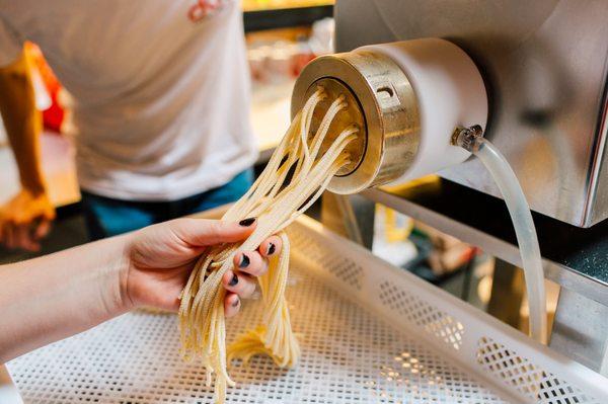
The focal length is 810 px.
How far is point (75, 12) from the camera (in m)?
0.979
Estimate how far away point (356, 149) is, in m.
0.679
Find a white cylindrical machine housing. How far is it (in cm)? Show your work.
Pixel: (439, 98)
Edge pixels: (431, 38), (448, 166)
Span in pixels = √((448 - 431)² + (166 - 38)²) = 129 px
Physical span ≈ 10.7 cm
Depth = focal length · physical span / span in pixels = 810 · 10.7 / 129 = 67.2 cm
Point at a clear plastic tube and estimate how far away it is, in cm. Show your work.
Pixel: (521, 232)
Edge pixels: (484, 139), (545, 341)
Span in pixels = √((545 - 484)² + (341 - 139)²) = 211 px
Physical span ≈ 17.8 cm
Depth = focal length · physical span / span in pixels = 810 · 17.8 / 211 = 68.3 cm
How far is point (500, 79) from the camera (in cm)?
68.5
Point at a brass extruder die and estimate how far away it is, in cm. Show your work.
Pixel: (366, 111)
Edge pixels: (338, 54), (392, 179)
Span in pixels = √((392 - 338)² + (179 - 54)²) = 136 px
Physical span ≈ 11.0 cm
Depth = focal length · physical span / span in pixels = 810 · 11.0 / 136 = 65.5 cm
